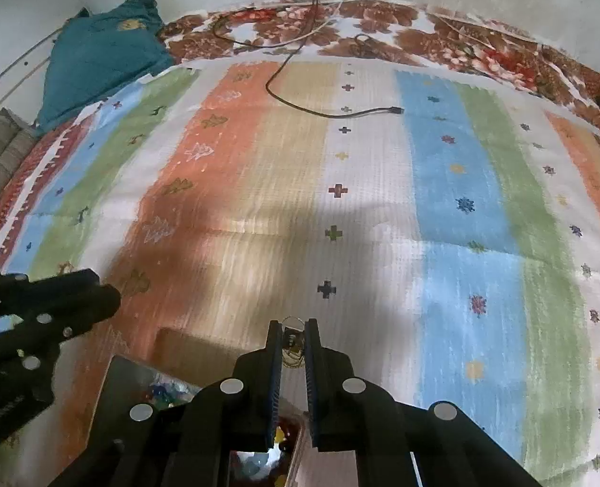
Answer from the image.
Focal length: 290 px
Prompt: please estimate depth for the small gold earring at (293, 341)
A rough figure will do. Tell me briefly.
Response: In this image, the depth of the small gold earring at (293, 341) is roughly 12 centimeters.

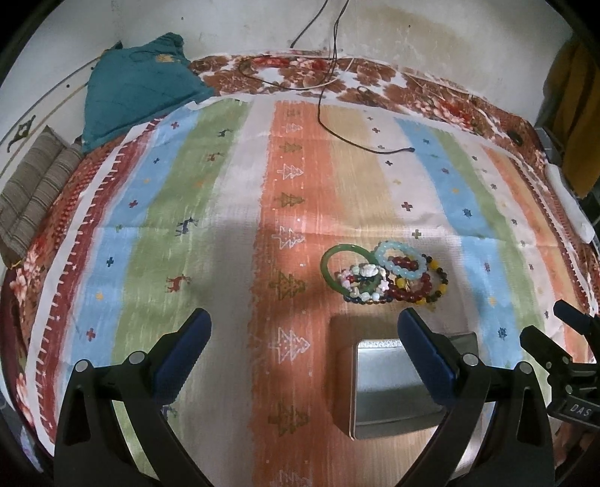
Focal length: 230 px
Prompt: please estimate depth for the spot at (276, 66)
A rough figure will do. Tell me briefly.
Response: In this image, the depth of the spot at (276, 66) is roughly 59 centimeters.

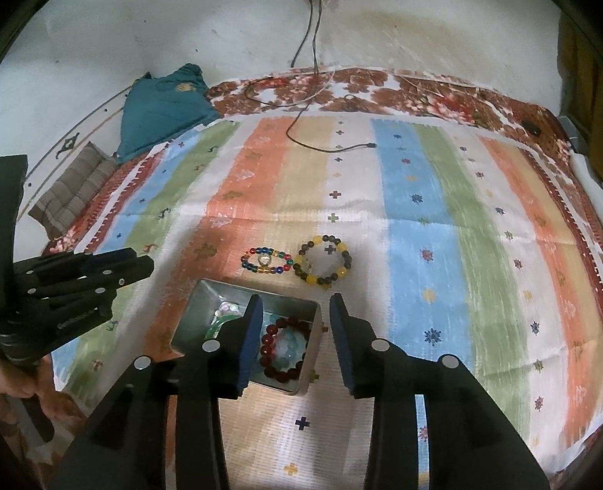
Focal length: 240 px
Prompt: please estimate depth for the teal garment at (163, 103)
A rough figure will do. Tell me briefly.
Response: In this image, the depth of the teal garment at (163, 103) is roughly 66 centimeters.

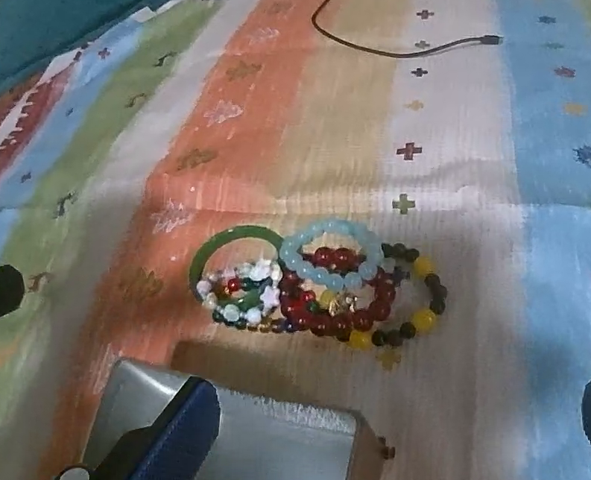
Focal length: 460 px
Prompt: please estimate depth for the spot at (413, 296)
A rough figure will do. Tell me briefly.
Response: In this image, the depth of the spot at (413, 296) is roughly 27 centimeters.

